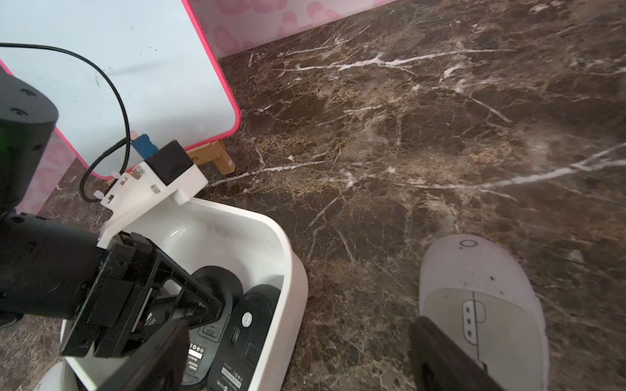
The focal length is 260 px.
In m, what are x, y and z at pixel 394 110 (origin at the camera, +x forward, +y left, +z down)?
(0.299, -0.092, -0.092)

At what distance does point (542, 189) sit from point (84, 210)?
26.35 inches

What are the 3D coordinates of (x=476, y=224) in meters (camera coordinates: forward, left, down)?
(0.218, -0.130, 0.021)

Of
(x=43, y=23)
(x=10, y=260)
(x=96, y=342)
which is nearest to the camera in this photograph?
(x=10, y=260)

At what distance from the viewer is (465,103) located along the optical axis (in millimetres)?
270

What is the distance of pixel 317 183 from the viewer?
0.959ft

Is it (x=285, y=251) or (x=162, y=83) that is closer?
(x=285, y=251)

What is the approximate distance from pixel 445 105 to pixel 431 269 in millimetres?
172

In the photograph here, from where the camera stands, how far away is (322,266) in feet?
0.81

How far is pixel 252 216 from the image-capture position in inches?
8.28

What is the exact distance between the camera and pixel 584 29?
261 mm

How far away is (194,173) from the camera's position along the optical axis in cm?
21.1

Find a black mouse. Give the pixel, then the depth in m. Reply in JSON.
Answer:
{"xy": [217, 277], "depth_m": 0.237}

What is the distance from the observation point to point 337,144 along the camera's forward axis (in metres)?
0.31

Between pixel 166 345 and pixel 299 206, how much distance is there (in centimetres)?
21.2

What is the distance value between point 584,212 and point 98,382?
1.279 feet

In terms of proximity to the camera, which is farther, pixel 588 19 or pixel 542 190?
pixel 588 19

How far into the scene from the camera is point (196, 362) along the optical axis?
0.22 metres
